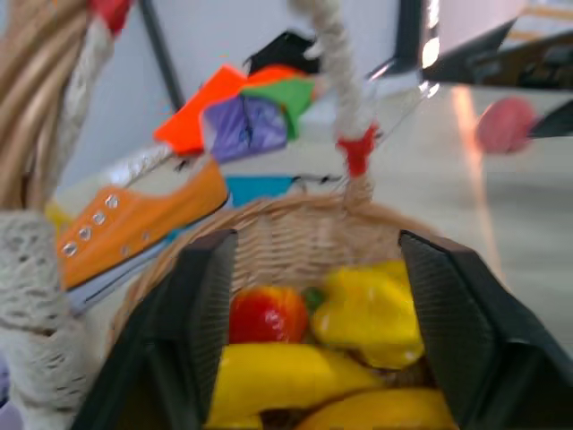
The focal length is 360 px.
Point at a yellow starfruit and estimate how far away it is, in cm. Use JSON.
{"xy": [372, 313], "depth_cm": 21.2}
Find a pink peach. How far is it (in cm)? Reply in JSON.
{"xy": [503, 124], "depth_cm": 43.1}
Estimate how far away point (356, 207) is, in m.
0.246
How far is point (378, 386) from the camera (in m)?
0.203
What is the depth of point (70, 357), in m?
0.081
